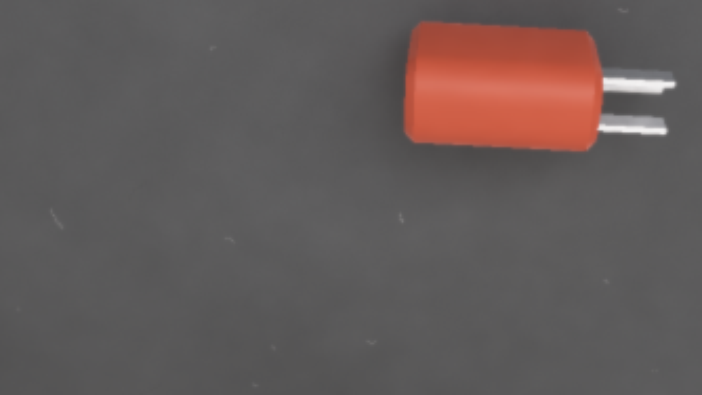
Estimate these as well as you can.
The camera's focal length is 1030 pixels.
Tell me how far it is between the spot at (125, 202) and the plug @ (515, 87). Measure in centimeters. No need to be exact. approx 13 centimeters
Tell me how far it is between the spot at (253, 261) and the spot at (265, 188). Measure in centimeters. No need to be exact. approx 3 centimeters
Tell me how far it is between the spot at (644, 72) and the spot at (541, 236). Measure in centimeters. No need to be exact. approx 7 centimeters
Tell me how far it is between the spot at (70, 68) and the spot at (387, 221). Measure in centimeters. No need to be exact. approx 10 centimeters
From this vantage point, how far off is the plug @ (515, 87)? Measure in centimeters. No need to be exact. The depth is 24 centimeters.
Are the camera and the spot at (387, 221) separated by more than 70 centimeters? no
